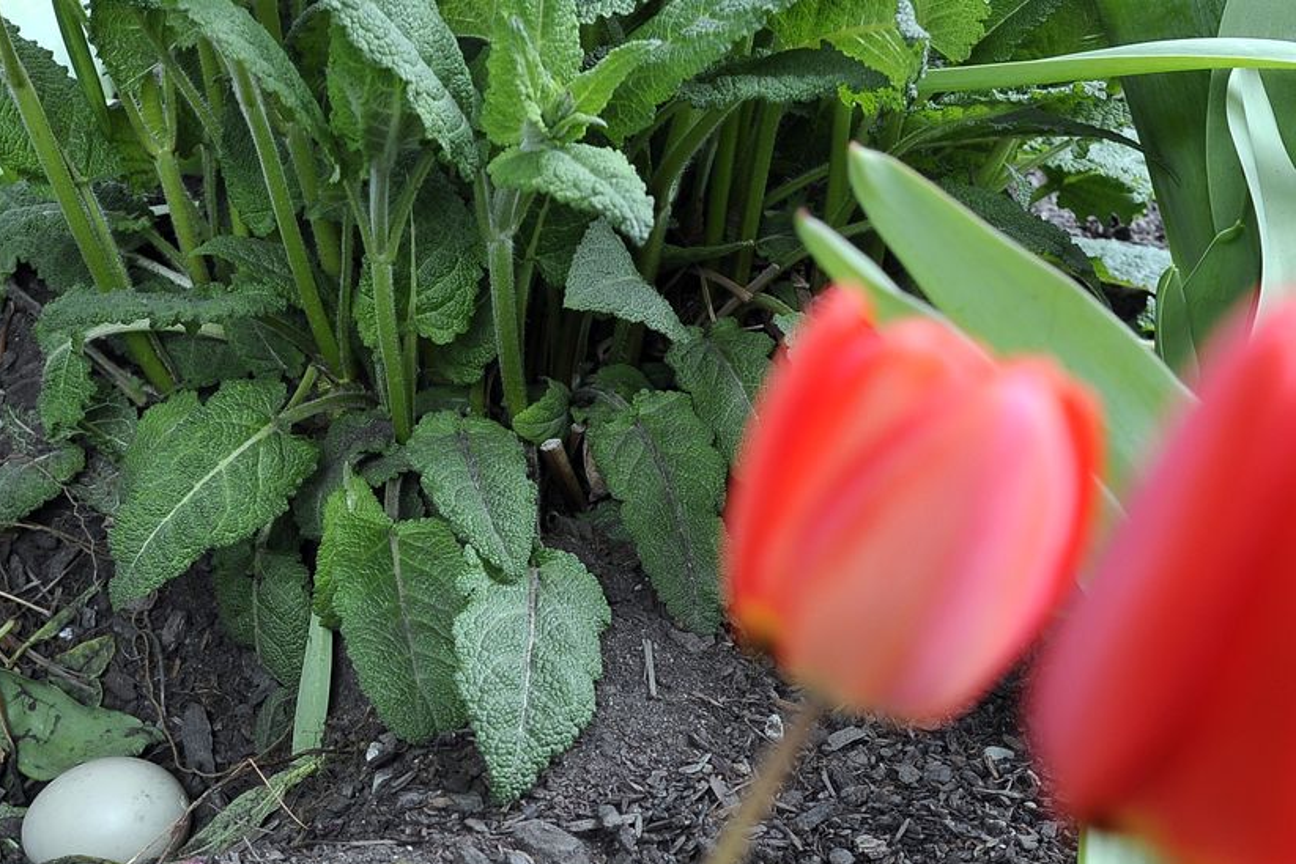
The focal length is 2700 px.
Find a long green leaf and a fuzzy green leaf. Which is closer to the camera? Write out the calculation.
Long green leaf: at (1016, 304), depth ≈ 54.4 cm
Fuzzy green leaf: at (396, 608), depth ≈ 88.4 cm
Depths: 54.4 < 88.4
Closer: long green leaf
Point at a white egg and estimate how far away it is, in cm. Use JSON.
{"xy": [104, 817], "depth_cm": 87.8}
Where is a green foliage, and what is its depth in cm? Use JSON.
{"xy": [529, 663], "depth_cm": 85.2}
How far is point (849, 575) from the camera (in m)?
0.446
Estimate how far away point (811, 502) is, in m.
0.449
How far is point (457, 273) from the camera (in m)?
0.892
